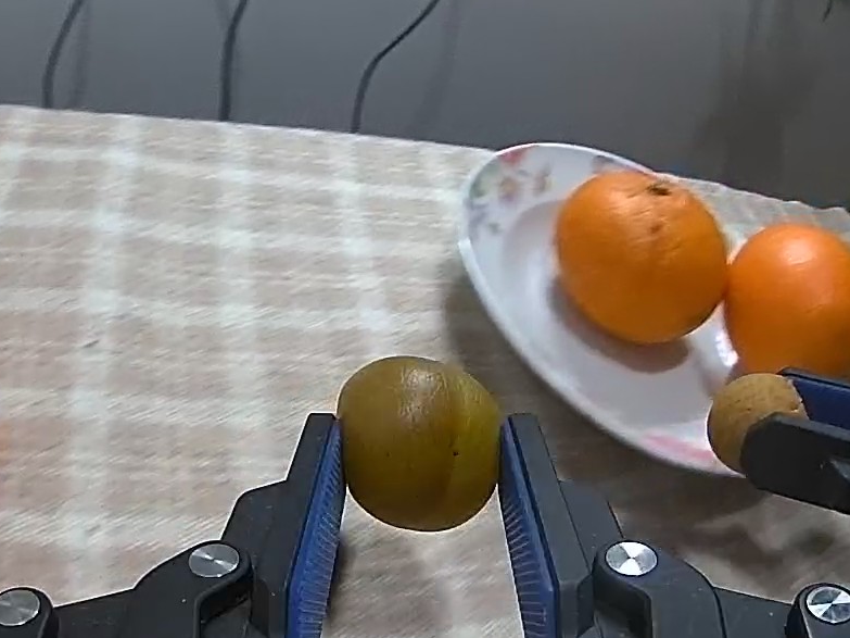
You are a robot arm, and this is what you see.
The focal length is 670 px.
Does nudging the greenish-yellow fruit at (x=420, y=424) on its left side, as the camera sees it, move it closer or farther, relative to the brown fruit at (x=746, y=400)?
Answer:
Closer
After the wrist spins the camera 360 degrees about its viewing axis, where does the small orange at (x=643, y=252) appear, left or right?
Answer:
Right
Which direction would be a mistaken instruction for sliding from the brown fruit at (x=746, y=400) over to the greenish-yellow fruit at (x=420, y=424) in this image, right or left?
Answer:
Right
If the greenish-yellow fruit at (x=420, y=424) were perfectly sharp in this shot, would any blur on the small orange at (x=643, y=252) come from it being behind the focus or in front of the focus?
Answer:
Behind the focus
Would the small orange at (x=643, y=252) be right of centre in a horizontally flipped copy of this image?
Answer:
No
